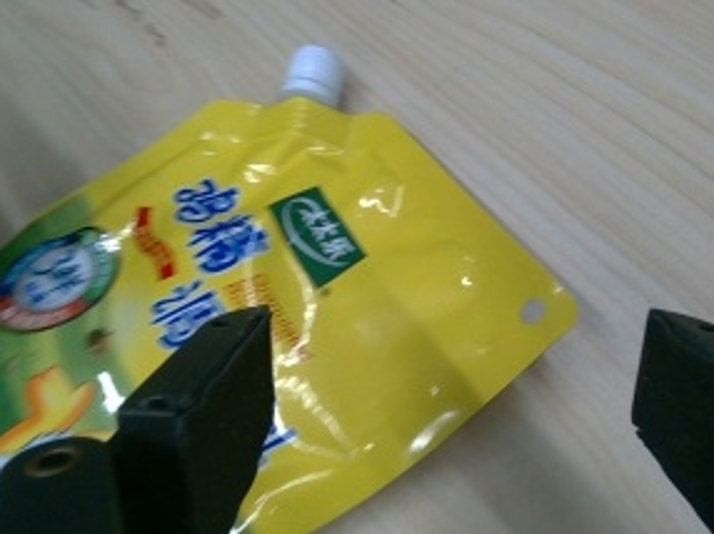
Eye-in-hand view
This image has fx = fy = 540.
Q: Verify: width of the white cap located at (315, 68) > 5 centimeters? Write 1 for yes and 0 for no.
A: 0
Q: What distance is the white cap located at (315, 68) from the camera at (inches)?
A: 8.3
